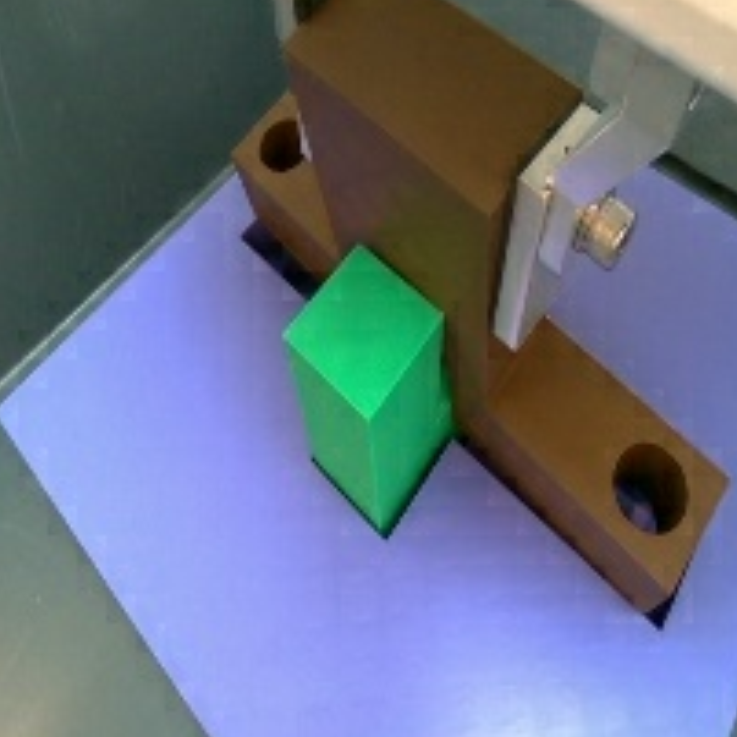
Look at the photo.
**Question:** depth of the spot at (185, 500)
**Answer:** The spot at (185, 500) sits about 7 inches away.

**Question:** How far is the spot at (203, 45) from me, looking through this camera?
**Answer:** 12 inches, roughly.

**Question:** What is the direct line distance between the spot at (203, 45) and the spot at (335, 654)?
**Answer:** I'd say 10 inches.

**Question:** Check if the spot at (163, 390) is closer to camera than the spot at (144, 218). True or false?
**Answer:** True

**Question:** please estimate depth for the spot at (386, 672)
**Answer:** It's about 6 inches away.

